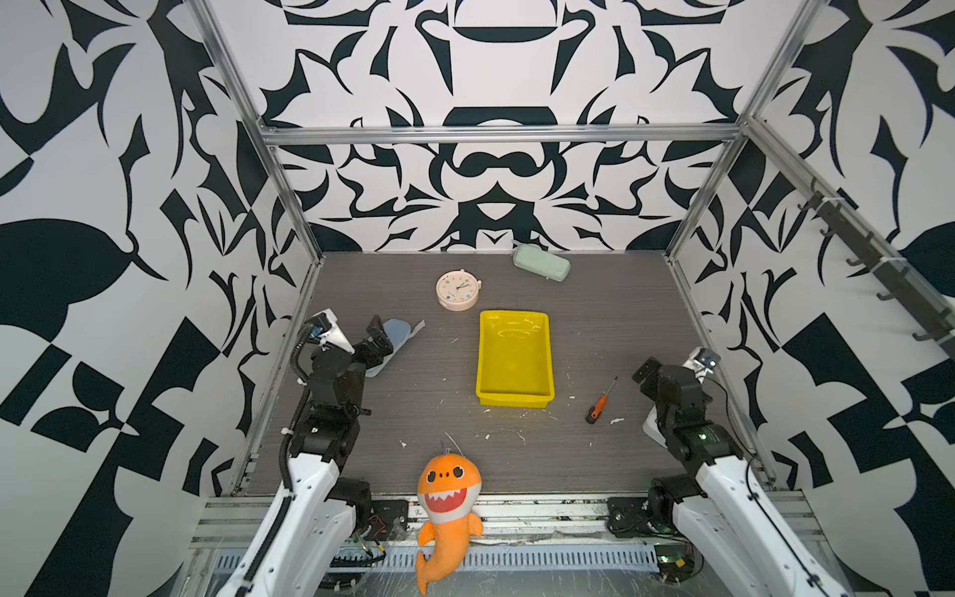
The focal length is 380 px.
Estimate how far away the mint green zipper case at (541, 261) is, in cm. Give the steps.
Edge pixels: (513, 249), (569, 273)
Real span ≈ 19.3 cm
Apparent span = √((569 - 513)² + (273 - 249)²) = 61 px
Distance from the camera = focal length × real span / apparent span = 380 × 19.3 / 61 = 120.2 cm
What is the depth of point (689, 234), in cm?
118.6
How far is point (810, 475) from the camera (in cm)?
76.7
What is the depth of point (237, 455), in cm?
87.8
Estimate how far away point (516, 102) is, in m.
0.929
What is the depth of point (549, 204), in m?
1.146
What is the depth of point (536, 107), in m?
0.919
